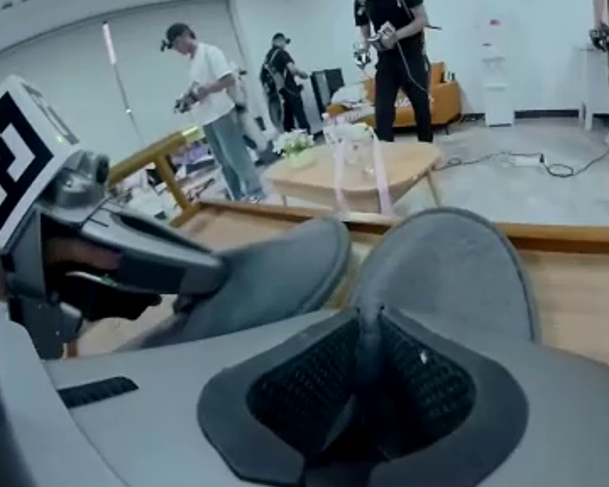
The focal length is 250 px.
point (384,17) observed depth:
117.4 centimetres
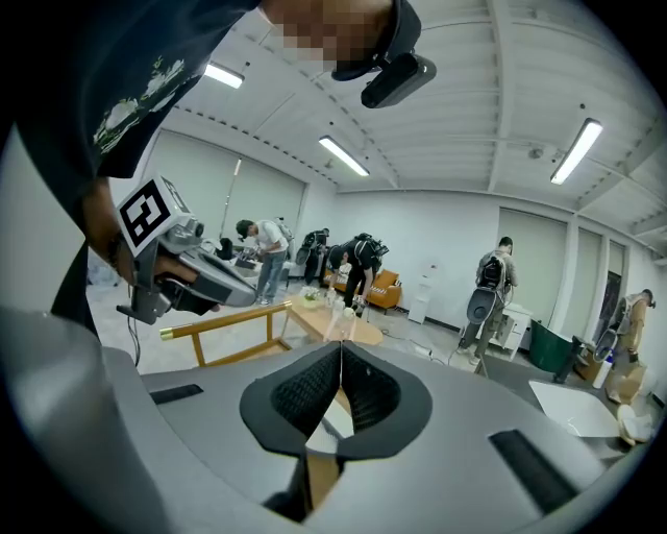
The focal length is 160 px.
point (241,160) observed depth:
253.4 centimetres
